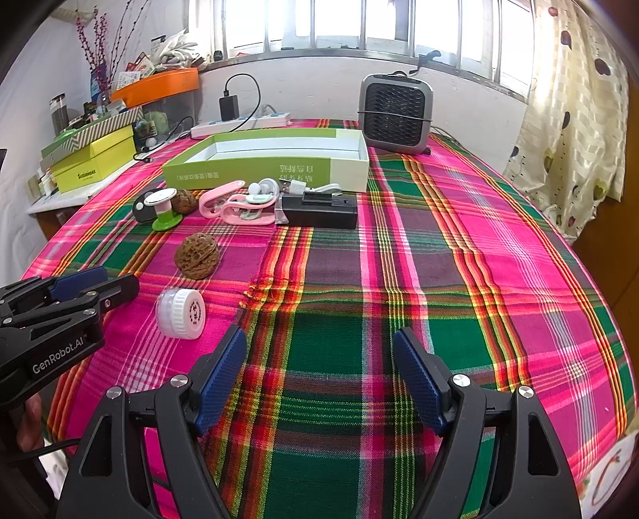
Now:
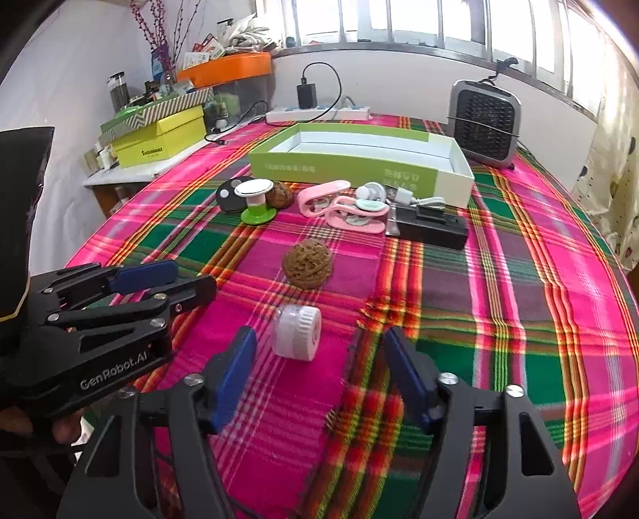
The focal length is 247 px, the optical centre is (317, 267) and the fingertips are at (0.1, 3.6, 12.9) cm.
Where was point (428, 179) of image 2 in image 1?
[323, 168]
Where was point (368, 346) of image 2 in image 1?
[248, 324]
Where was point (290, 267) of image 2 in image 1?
[179, 259]
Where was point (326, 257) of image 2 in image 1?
[209, 247]
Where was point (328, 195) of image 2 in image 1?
[224, 195]
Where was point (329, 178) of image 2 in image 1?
[228, 180]
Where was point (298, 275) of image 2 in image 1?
[186, 266]
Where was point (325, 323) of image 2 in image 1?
[211, 307]
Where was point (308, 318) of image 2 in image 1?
[182, 299]
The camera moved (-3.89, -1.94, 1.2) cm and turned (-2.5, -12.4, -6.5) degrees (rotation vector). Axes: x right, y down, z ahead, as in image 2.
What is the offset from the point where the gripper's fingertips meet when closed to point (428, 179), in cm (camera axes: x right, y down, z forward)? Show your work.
Same point in image 1: (323, 168)
Lens distortion: too large to triangulate
Depth by eye ≈ 20.1 cm
Right of the camera ≈ 10.3 cm
Down from the camera ≈ -8.2 cm
Offset = (right, down, depth) - fingertips = (10.3, -8.2, 20.1) - (0.1, 3.6, 12.9) = (10.2, -11.8, 7.2) cm
Would closing now pinch that exact spot? no
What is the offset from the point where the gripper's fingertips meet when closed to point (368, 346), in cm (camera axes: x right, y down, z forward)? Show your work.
Same point in image 1: (248, 324)
Lens distortion: small
Corrected for the turn = (248, 324) rotated by (2.5, 12.4, 6.5) degrees = (298, 306)
Disparity in x = 298 - 368 = -70 px
Pixels from centre = 298 - 317 = -19 px
Depth = (focal length · move right - pixels from centre · move ahead) / disparity = (247 · (-3.89) - (-19) · 1.2) / (-70) = (-960.83 - (-22.8)) / (-70) = -938.03 / (-70) = 13.4 cm
Right of the camera ≈ 2.9 cm
Down from the camera ≈ 4.5 cm
Offset = (right, down, depth) - fingertips = (2.9, 4.5, 13.4) - (0.1, 3.6, 12.9) = (2.8, 0.9, 0.5) cm
Would closing now pinch that exact spot? maybe
